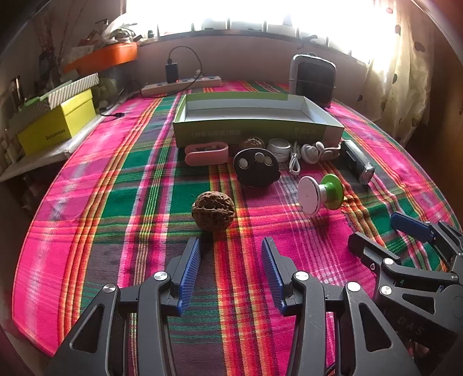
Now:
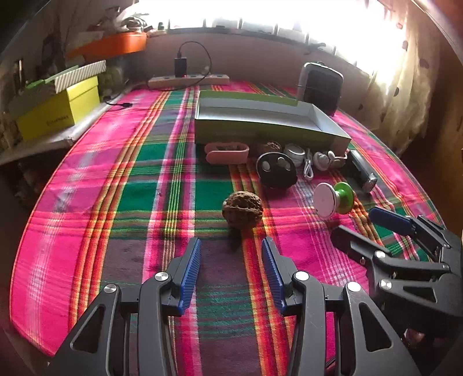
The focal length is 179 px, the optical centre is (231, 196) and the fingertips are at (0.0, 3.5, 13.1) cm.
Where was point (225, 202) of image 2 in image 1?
[194, 204]
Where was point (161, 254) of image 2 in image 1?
[135, 257]
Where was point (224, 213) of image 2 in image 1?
[193, 214]
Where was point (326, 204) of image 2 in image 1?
[310, 199]
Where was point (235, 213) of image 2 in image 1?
[201, 215]
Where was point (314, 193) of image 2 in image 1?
[298, 189]
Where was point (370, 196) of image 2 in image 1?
[368, 188]
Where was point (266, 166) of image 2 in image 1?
[244, 163]
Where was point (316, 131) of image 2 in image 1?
[305, 122]
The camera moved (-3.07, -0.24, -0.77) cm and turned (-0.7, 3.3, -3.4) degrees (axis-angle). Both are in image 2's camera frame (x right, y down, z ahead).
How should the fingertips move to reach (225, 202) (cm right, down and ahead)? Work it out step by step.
In image 1: (194, 204)
Lens distortion: small
Without the rotation = (194, 204) rotated by (0.7, -3.3, 3.4) degrees = (183, 199)
Disparity in x = 183 − 225 = -42 px
Pixels from centre = 183 − 231 = -48 px
Depth = (focal length × move right − pixels from centre × move ahead) / disparity = (179 × (-3.07) − (-48) × (-0.77)) / (-42) = (-549.53 − 36.96) / (-42) = -586.49 / (-42) = 14.0 cm
Right of the camera = (x − centre x) × depth / focal length = (225 − 231) × 14.0 / 179 = -0.5 cm
Down from the camera = (y − centre y) × depth / focal length = (202 − 196) × 14.0 / 179 = 0.5 cm
Offset = (right, down, depth) − fingertips = (-0.5, 0.5, 14.0) − (0.0, 3.5, 13.1) = (-0.5, -3.0, 0.9) cm
Between the fingers? no
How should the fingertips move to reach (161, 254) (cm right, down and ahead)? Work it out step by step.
In image 1: (135, 257)
Lens distortion: too large to triangulate
Estimated depth ≈ 12.1 cm
Right of the camera ≈ -5.2 cm
Down from the camera ≈ 4.3 cm
Offset = (right, down, depth) − fingertips = (-5.2, 4.3, 12.1) − (0.0, 3.5, 13.1) = (-5.2, 0.8, -1.0) cm
Between the fingers? no
